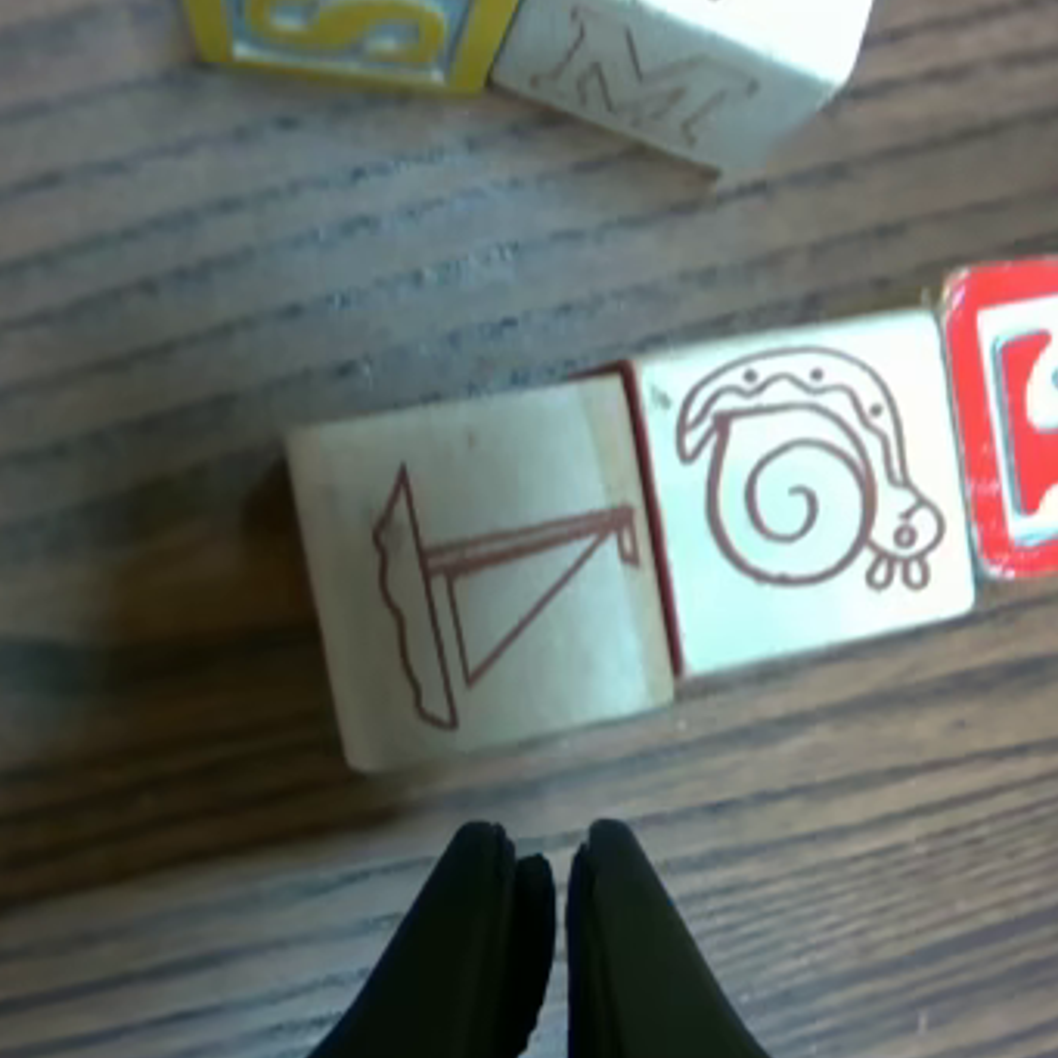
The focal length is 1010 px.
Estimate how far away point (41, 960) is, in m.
0.110
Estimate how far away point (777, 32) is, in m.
0.089
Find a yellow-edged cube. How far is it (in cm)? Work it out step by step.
Location: (355, 23)
Edges: (193, 27), (507, 27)
Size in pixels = 507 − 193 = 314 px
Real size ≈ 3.1 cm
Distance = focal length × real size / size in pixels = 1010 × 3.1 / 314 = 10.0 cm
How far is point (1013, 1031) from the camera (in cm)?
13.4
